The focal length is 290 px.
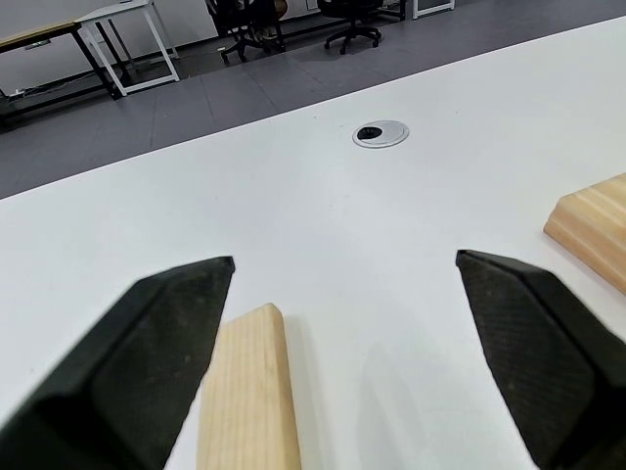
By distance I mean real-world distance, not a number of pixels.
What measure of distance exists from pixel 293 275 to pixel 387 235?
8.5 cm

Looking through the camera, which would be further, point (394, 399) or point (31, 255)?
point (31, 255)

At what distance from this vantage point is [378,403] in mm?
159

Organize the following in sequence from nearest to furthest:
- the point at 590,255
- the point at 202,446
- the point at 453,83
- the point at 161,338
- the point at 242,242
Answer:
the point at 161,338 → the point at 202,446 → the point at 590,255 → the point at 242,242 → the point at 453,83

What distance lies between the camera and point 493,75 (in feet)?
1.415

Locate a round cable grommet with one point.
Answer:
[380,133]

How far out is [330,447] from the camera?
14.8 cm

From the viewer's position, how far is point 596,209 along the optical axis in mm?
188

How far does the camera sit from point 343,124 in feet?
1.282

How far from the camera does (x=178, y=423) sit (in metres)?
0.068

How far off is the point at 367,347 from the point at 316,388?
3.8cm

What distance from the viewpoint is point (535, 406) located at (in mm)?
62

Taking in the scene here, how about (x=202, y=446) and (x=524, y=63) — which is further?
(x=524, y=63)

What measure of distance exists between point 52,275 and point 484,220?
38.8cm

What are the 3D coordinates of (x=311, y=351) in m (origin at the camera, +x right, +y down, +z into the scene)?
(-0.011, 0.063, 0.184)

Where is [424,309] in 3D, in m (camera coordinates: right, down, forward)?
(0.063, 0.039, 0.194)

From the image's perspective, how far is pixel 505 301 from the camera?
0.072 m

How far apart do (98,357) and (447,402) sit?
158 mm
